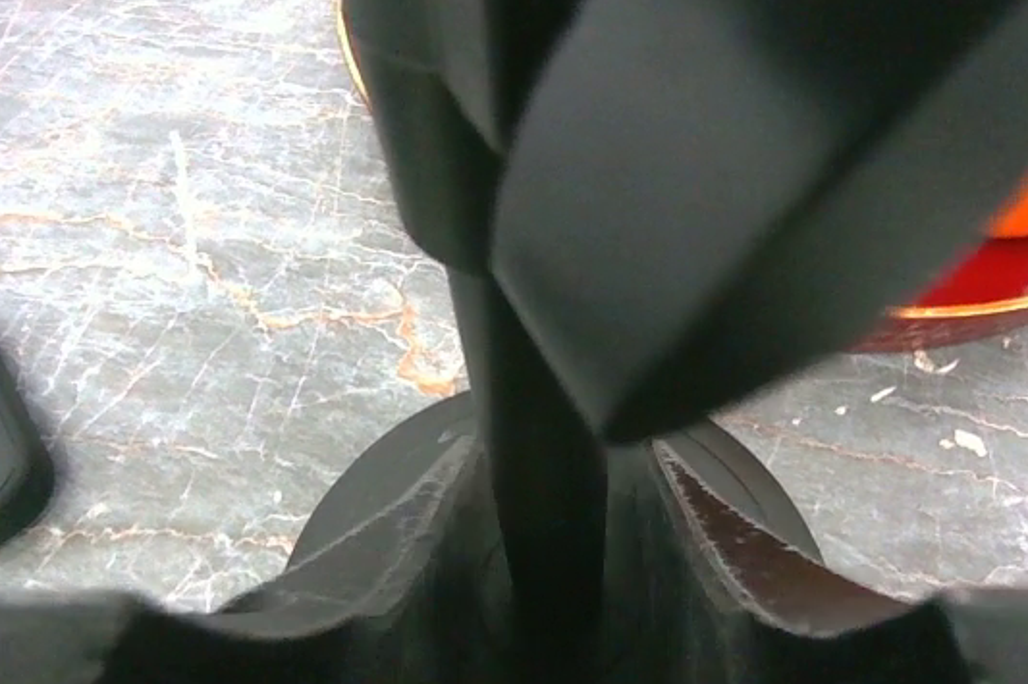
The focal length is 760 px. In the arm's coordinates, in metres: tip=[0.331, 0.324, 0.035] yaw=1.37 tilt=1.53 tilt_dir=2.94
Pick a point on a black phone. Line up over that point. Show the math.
Black phone: at (4, 457)
Where the gripper would land: (559, 520)
Offset right in the image ≈ -0.123 m
Offset up in the image ≈ 0.008 m
Image right, in the arm's axes = (cos(yaw), sin(yaw)) = (cos(1.37), sin(1.37)) = (0.199, 0.980)
Image up, in the arm's axes = (-sin(yaw), cos(yaw)) = (-0.980, 0.199)
Move = offset right × image right + offset up × image up = -0.123 × (0.199, 0.980) + 0.008 × (-0.980, 0.199) = (-0.032, -0.119) m
Target = tip + move = (0.331, 0.324) + (-0.032, -0.119) = (0.299, 0.205) m
Distance to move = √((-0.032)² + (-0.119)²) = 0.123 m
Lined up already (within 0.02 m)? 0.123 ≥ 0.02, so no
